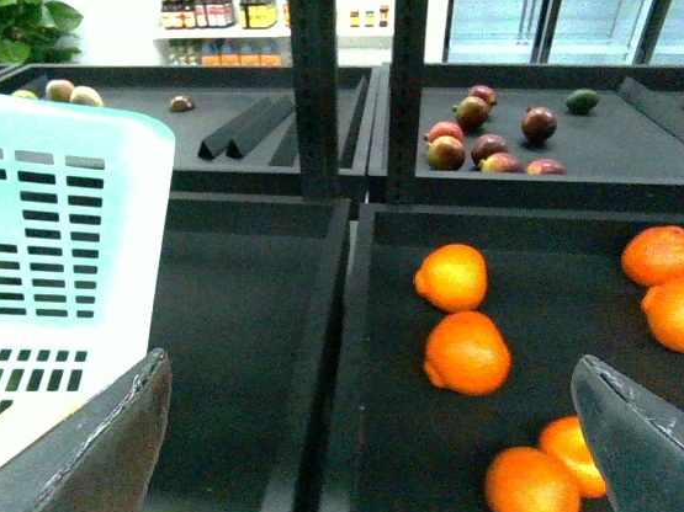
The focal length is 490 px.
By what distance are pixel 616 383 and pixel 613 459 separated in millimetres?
14

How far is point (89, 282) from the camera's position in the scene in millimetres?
383

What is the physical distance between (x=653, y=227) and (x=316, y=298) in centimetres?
56.7

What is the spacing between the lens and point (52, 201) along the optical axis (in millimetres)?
343

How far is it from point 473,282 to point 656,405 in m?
0.615

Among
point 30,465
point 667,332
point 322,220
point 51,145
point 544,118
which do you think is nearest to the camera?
point 30,465

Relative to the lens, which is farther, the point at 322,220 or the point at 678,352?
the point at 322,220

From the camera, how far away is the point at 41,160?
0.323m

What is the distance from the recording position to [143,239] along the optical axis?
0.331 m

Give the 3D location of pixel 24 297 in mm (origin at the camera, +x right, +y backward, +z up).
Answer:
(-250, -376, -32)

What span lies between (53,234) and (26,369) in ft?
0.357

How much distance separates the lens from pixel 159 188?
313 mm

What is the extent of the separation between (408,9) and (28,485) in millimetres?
711

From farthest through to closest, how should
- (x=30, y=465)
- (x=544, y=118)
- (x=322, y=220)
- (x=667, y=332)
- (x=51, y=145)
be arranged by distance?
(x=544, y=118) > (x=322, y=220) > (x=667, y=332) > (x=51, y=145) > (x=30, y=465)

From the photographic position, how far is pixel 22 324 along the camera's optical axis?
0.388m

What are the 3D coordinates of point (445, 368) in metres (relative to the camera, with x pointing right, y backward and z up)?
(0.119, -0.567, -0.130)

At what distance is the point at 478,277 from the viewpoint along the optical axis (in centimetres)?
69.4

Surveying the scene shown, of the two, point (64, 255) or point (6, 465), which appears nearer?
point (6, 465)

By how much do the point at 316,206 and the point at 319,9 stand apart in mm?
307

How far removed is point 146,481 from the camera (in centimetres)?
8.9

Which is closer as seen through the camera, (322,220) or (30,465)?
(30,465)

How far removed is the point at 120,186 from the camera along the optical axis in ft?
1.102

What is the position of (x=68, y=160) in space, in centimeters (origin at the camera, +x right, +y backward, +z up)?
(-18.8, -33.2, 6.6)
